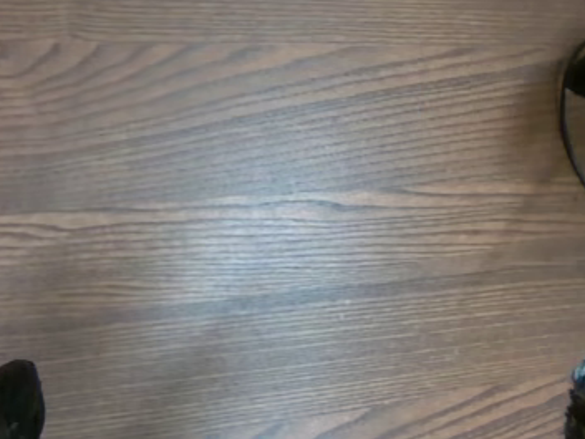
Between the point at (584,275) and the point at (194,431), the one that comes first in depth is the point at (194,431).
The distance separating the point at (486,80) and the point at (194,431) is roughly 365 millimetres.
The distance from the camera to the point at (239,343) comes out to 387 millimetres.
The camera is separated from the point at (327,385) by 397 millimetres.
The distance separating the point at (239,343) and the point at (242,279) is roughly 46 millimetres.
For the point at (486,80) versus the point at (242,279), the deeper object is the point at (486,80).
